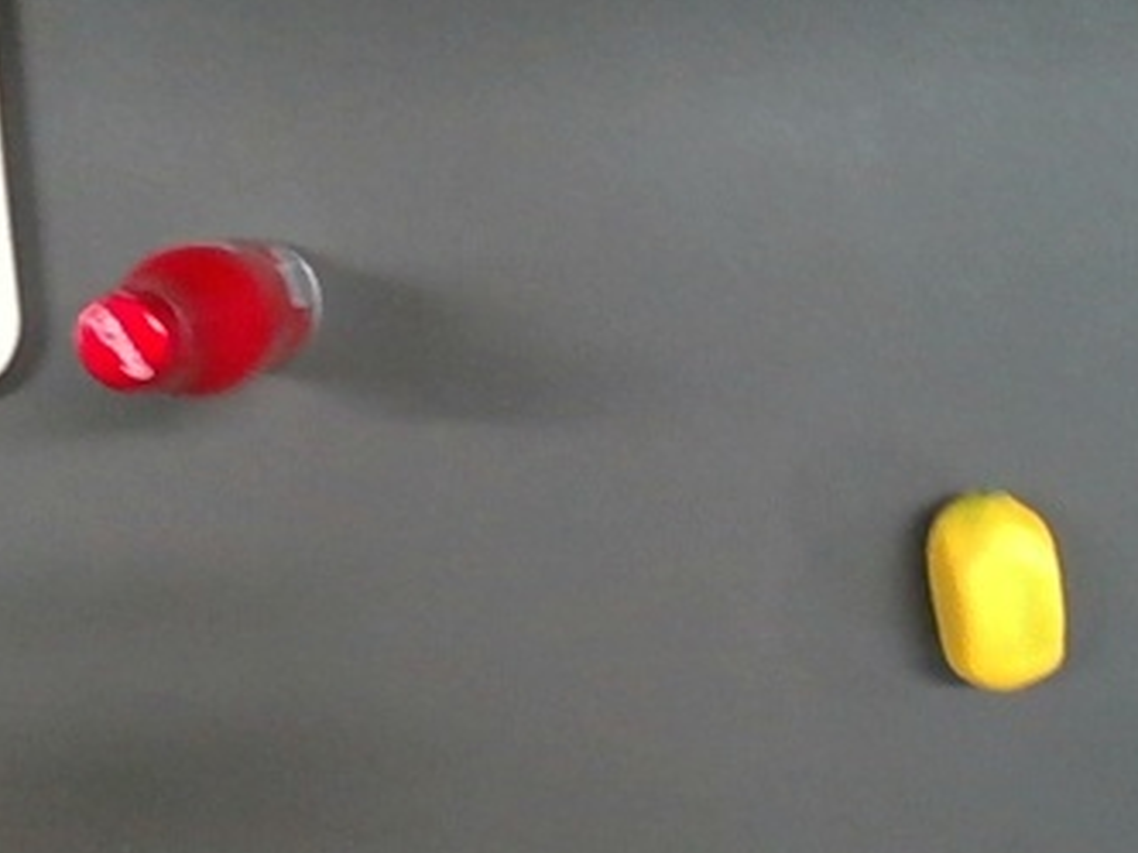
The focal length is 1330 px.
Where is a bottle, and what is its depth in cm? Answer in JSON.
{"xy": [207, 313], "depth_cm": 40.2}
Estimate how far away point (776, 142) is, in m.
0.514
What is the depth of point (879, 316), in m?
0.529
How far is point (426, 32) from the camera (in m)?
0.511
